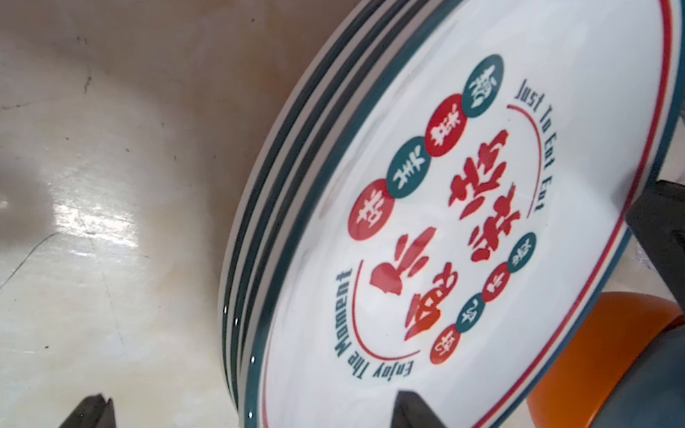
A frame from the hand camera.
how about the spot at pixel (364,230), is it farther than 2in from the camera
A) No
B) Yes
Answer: B) Yes
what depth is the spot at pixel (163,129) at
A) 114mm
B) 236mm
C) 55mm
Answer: A) 114mm
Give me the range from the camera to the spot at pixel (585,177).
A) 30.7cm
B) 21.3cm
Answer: B) 21.3cm
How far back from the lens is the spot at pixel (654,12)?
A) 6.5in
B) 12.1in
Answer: A) 6.5in
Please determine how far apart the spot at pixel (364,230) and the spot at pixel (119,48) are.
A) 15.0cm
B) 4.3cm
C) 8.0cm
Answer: C) 8.0cm
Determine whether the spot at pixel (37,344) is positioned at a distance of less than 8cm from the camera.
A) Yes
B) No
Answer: B) No
